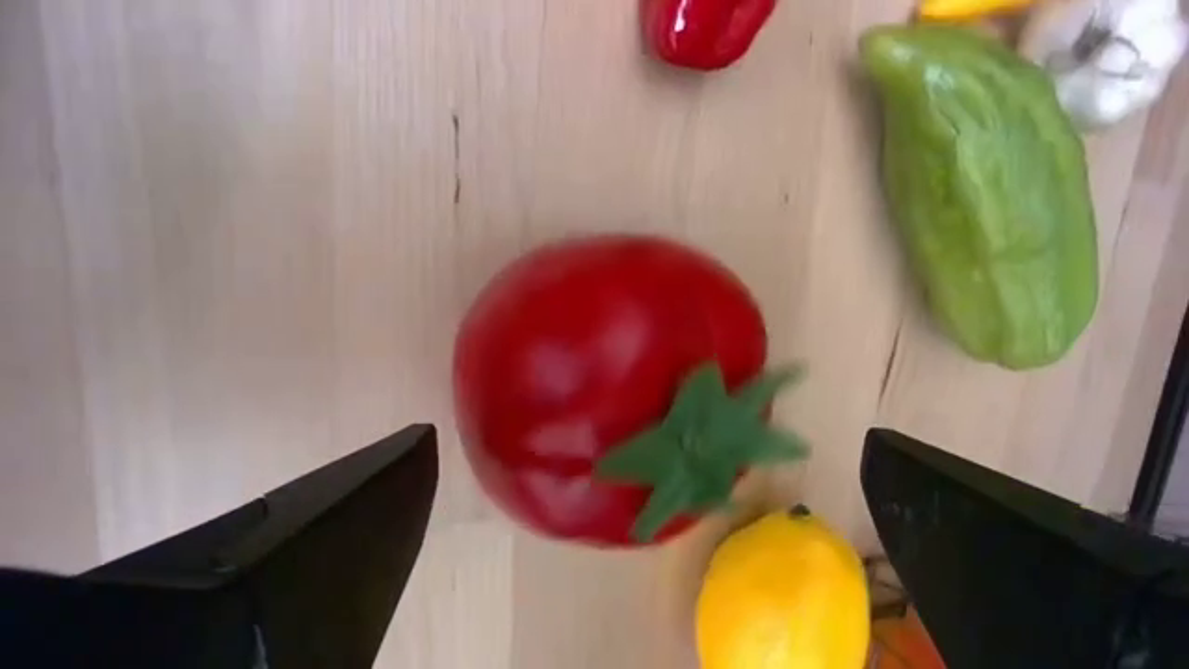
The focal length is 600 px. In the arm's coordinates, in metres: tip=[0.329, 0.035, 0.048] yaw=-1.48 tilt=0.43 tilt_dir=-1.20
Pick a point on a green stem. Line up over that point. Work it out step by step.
Green stem: pixel (697, 443)
Spot straight below the gripper: (644, 436)
Gap right in the image ≈ 0.011 m
Gap up in the image ≈ -0.003 m
Image right, in the arm's axes = (cos(yaw), sin(yaw)) = (cos(-1.48), sin(-1.48)) = (0.091, -0.996)
Image up, in the arm's axes = (-sin(yaw), cos(yaw)) = (0.996, 0.091)
Move = gap right * image right + gap up * image up = 0.011 * (0.091, -0.996) + (-0.003) * (0.996, 0.091) = (-0.002, -0.011) m
New position = tip + move = (0.329, 0.035) + (-0.002, -0.011) = (0.327, 0.024) m
Length of the move = sqrt((-0.002)^2 + (-0.011)^2) = 0.011 m
Lined up before the move (within 0.02 m)? 0.011 < 0.02, so yes
